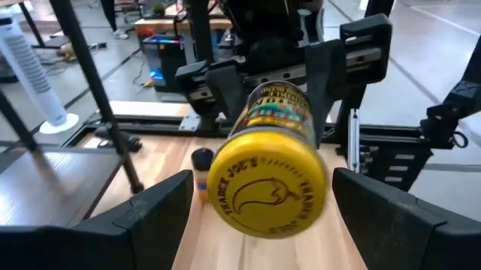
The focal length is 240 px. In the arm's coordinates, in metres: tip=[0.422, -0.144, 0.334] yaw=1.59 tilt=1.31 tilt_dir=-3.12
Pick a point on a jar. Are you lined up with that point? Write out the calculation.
Jar: at (274, 165)
Where the gripper would land, going straight down: (264, 179)
Gap right in the picture ≈ 0.002 m
Gap up in the picture ≈ -0.019 m (measured in the arm's xy plane; from this camera angle, the point appears above the landing spot)
Picture right, in the arm's axes = (cos(yaw), sin(yaw)) = (cos(1.59), sin(1.59)) = (-0.019, 1.000)
Picture up, in the arm's axes = (-sin(yaw), cos(yaw)) = (-1.000, -0.019)
Move = gap right × picture right + gap up × picture up = 0.002 × (-0.019, 1.000) + (-0.019) × (-1.000, -0.019) = (0.019, 0.002) m
Target = tip + move = (0.422, -0.144) + (0.019, 0.002) = (0.441, -0.142) m
Distance to move = √(0.019² + 0.002²) = 0.019 m
Lined up (within 0.02 m)? 0.019 < 0.02, so yes
